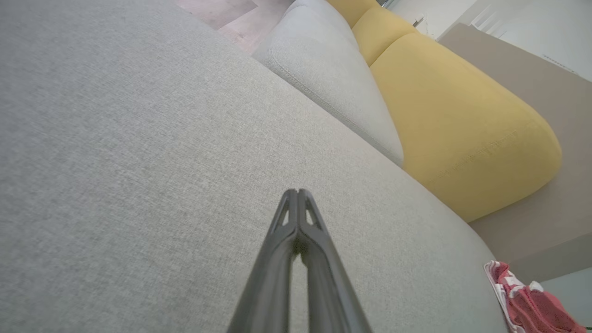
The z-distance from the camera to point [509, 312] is 383 millimetres.
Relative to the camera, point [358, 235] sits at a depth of 256 millimetres.
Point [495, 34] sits 1471 millimetres from the camera.
